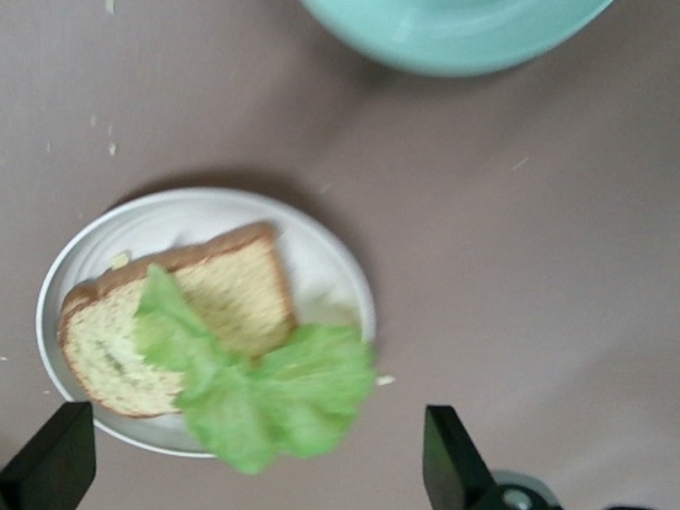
what's the side-to-side gap from the fingers to the plate near [69, 285]
Measure in centimeters. Round it.
Answer: left 12
